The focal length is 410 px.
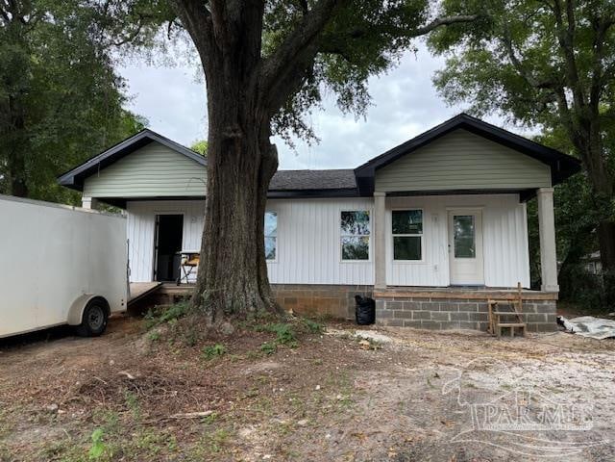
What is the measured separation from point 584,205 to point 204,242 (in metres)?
13.0

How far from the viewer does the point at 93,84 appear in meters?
10.2

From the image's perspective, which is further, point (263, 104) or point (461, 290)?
point (461, 290)

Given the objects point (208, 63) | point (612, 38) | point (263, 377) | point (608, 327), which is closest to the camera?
point (263, 377)

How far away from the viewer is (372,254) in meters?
11.2

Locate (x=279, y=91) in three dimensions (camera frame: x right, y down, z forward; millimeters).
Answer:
(-516, -2526, 7547)

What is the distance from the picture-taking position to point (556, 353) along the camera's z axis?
6641 mm

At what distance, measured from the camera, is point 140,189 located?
11055mm

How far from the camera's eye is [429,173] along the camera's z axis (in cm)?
950

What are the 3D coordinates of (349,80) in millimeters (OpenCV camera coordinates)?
(1164, -4189, 11555)

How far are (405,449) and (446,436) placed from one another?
40 cm

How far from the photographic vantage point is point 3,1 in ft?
47.5

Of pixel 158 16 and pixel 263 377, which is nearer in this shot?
pixel 263 377

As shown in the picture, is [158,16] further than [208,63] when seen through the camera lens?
Yes

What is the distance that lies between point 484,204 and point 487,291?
8.93 ft

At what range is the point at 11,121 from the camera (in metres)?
14.2

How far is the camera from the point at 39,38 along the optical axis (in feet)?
41.3

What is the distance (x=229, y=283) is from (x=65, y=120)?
10640 mm

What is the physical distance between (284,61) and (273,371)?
4982 millimetres

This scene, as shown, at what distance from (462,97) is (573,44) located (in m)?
4.26

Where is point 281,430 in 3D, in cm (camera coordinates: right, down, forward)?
(-21, 161, 336)

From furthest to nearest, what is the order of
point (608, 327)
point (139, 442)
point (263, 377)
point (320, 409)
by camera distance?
point (608, 327) > point (263, 377) > point (320, 409) > point (139, 442)

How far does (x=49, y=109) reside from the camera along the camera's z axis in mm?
14406
